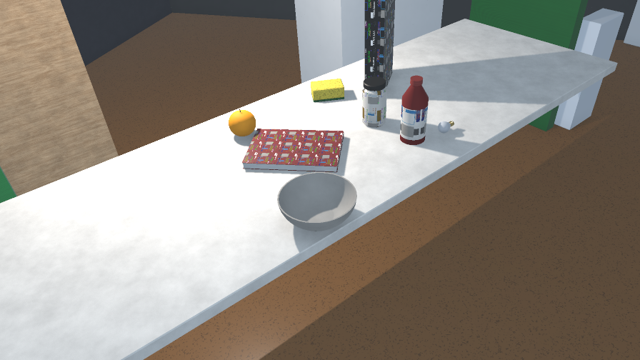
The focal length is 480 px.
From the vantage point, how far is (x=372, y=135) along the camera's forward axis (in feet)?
4.219

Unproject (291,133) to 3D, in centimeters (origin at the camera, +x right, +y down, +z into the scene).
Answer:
(-7.7, -12.4, 128.3)

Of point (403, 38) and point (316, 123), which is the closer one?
point (316, 123)

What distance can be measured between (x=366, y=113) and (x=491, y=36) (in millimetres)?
776

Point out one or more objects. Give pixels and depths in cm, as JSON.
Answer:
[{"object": "bulb", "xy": [445, 126], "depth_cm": 125.4}, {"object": "bottle", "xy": [413, 113], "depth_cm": 118.2}, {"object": "book", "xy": [294, 150], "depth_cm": 121.7}, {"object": "bowl", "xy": [317, 201], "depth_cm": 107.3}]

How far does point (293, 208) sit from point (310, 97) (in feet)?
1.741

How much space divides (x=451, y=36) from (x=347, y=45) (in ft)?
2.404

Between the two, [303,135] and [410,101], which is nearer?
[410,101]

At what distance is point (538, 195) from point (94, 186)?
73.81 inches

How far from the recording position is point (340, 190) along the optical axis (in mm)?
1061

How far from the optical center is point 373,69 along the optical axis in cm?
139.6

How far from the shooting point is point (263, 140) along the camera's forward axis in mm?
1262

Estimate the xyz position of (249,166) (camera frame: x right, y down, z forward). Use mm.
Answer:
(-173, -34, 1191)

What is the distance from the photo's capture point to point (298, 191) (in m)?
1.068

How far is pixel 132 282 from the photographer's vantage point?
92.1cm

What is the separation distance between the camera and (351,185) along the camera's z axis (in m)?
1.031

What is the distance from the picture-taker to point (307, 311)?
177.8cm

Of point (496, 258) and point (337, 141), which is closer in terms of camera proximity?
point (337, 141)
